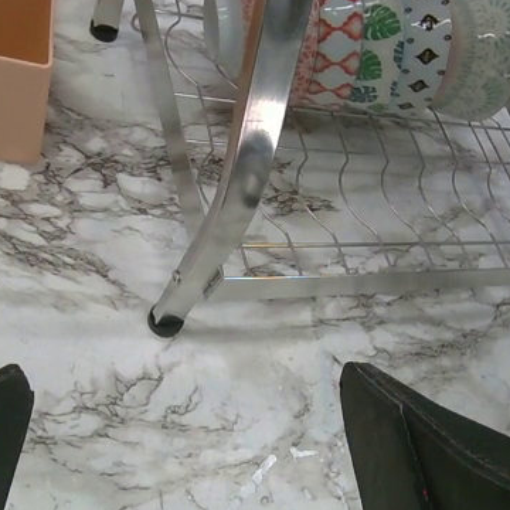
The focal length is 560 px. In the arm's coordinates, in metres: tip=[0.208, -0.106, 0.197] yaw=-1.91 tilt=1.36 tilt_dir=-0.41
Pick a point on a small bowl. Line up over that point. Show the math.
Small bowl: pixel (492, 12)
Spot straight below the gripper: (91, 486)
Error right in the image ≈ 0.253 m
Error up in the image ≈ 0.335 m
Image right, in the arm's axes = (cos(yaw), sin(yaw)) = (cos(-1.91), sin(-1.91)) = (-0.333, -0.943)
Image up, in the arm's axes = (-sin(yaw), cos(yaw)) = (0.943, -0.333)
Move = error right * image right + error up * image up = 0.253 * (-0.333, -0.943) + 0.335 * (0.943, -0.333) = (0.232, -0.350) m
New position = tip + move = (0.208, -0.106) + (0.232, -0.350) = (0.440, -0.456) m
Length of the move = sqrt(0.232^2 + (-0.350)^2) = 0.420 m
Lined up before the move (within 0.02 m)? 0.420 >= 0.02, so no
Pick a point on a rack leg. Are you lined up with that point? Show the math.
Rack leg: pixel (104, 19)
Spot straight below the gripper: (91, 486)
Error right in the image ≈ -0.025 m, after correcting for the viewing angle (in raw pixels, the point is right of the landing spot)
Error up in the image ≈ 0.351 m
Image right, in the arm's axes = (cos(yaw), sin(yaw)) = (cos(-1.91), sin(-1.91)) = (-0.333, -0.943)
Image up, in the arm's axes = (-sin(yaw), cos(yaw)) = (0.943, -0.333)
Move = error right * image right + error up * image up = -0.025 * (-0.333, -0.943) + 0.351 * (0.943, -0.333) = (0.339, -0.093) m
New position = tip + move = (0.208, -0.106) + (0.339, -0.093) = (0.547, -0.199) m
Length of the move = sqrt(0.339^2 + (-0.093)^2) = 0.352 m
Lined up (within 0.02 m)? 0.352 >= 0.02, so no
